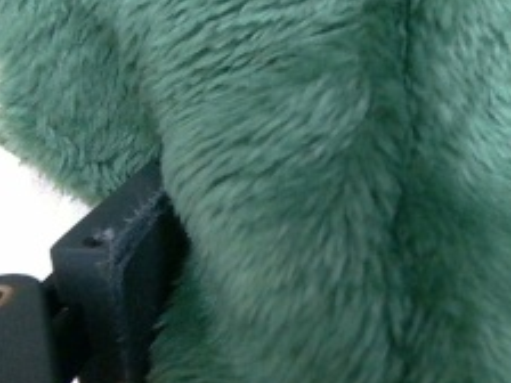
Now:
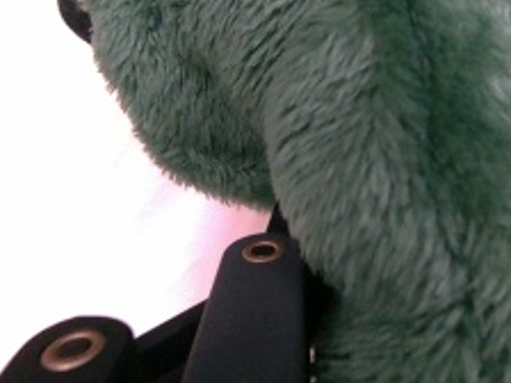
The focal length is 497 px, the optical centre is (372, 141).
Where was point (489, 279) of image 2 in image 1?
moved
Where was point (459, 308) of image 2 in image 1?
moved
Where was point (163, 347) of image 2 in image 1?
on the gripper
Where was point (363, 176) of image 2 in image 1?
moved
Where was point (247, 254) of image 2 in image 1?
on the gripper
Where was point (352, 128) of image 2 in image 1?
moved
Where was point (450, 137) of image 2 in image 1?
moved
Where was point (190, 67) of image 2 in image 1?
moved
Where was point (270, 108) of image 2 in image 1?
moved
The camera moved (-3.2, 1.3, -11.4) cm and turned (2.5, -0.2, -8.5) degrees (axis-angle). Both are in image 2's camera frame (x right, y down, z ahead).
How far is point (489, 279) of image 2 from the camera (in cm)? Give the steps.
Same point in image 1: it moved, so can't triangulate
Depth by eye: about 6.2 cm
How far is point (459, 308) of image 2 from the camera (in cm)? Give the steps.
Same point in image 1: it moved, so can't triangulate
Depth by eye: about 6.2 cm
